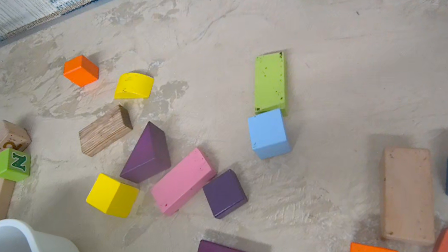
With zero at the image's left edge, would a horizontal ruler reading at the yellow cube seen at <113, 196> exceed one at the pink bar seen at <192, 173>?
no
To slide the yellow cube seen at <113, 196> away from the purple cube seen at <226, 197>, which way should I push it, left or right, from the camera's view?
left
